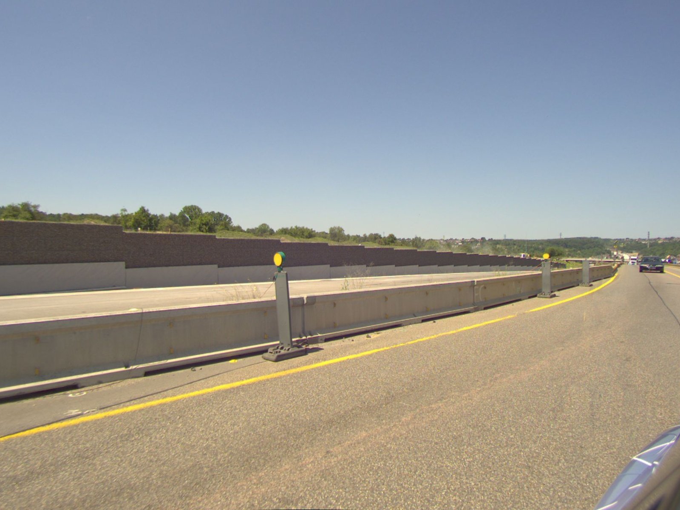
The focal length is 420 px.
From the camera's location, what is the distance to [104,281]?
33205mm

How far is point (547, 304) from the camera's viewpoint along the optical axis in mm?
12939

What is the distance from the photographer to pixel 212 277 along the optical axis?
4230 cm

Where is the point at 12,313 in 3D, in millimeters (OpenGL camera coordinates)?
(-14354, -2463, -17467)

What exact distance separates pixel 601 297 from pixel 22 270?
34.1 m

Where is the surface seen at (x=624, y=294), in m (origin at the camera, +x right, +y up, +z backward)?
(10.11, -1.37, -15.93)

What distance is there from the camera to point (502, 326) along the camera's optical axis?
892 cm

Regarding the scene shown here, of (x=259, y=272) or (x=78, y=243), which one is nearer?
(x=78, y=243)

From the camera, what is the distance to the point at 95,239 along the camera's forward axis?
32.8m

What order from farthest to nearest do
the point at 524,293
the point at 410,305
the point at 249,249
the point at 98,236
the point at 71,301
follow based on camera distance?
the point at 249,249
the point at 98,236
the point at 71,301
the point at 524,293
the point at 410,305

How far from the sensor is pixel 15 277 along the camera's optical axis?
28.0 metres

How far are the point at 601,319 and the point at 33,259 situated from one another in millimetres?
34142

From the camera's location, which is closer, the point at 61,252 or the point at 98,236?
the point at 61,252

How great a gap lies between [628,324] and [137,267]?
35659 mm

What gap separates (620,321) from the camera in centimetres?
969

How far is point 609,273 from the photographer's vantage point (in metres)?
28.4

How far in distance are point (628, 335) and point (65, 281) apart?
1362 inches

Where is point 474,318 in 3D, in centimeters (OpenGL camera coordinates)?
(305, -139, -993)

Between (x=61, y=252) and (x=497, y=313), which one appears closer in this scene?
(x=497, y=313)

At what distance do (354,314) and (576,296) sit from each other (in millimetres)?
10628

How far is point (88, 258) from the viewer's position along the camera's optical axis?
1275 inches

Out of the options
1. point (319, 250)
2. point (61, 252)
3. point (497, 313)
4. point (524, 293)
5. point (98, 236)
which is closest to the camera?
point (497, 313)

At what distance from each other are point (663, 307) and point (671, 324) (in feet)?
11.5
